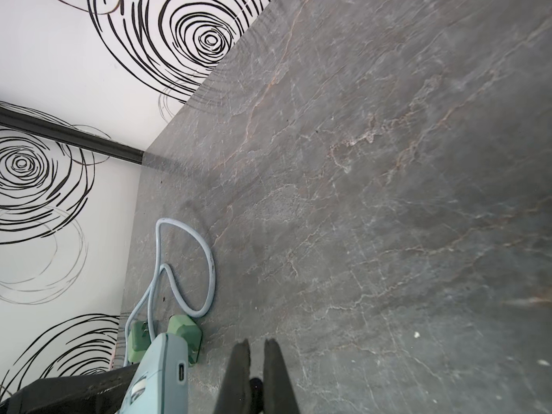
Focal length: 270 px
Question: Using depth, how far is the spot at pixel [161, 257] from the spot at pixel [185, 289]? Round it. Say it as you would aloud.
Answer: Twelve centimetres.

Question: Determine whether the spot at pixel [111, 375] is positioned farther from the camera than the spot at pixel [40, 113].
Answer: No.

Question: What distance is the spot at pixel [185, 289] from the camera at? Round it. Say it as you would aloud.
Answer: Thirty-six centimetres.

